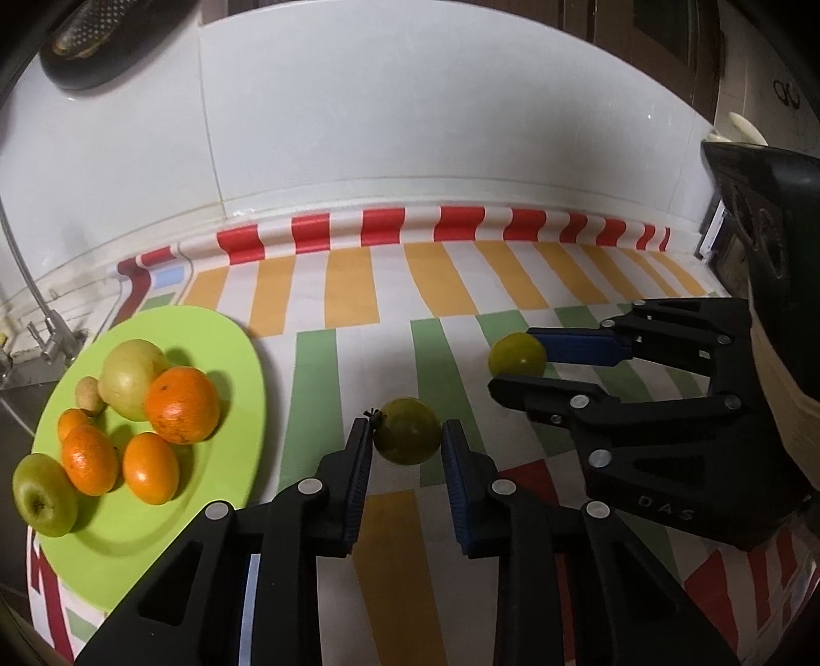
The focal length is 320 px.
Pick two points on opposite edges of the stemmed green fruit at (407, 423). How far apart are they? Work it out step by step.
True span ≈ 2.8 cm
Opposite edges: (407, 397), (407, 465)
Apparent span = 465 - 397 = 68 px
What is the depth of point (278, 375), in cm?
18.2
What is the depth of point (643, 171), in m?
0.28
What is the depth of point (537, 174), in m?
0.28
